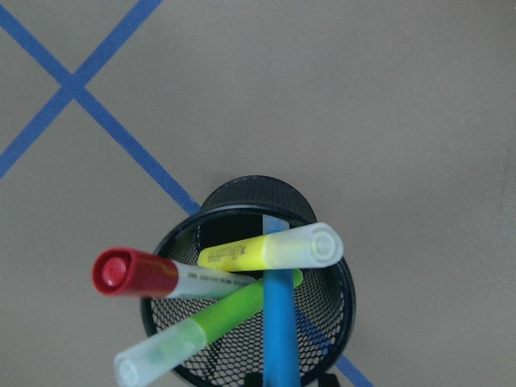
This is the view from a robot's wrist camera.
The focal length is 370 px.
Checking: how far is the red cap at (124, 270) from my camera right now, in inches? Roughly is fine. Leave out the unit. 5
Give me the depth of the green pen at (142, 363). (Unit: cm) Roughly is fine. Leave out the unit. 14
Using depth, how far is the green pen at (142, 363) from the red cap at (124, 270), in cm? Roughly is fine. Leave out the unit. 4
